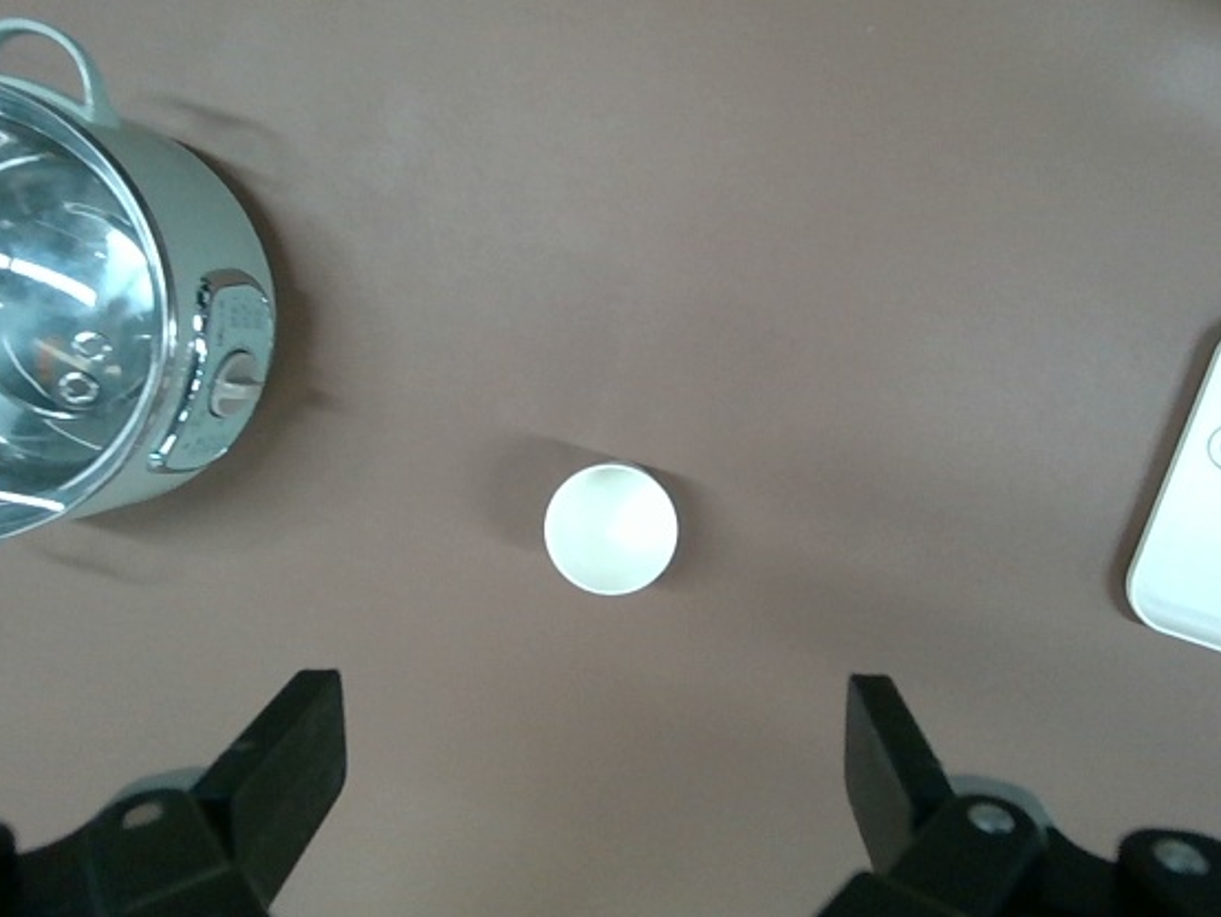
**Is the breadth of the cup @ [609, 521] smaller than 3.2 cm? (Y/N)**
N

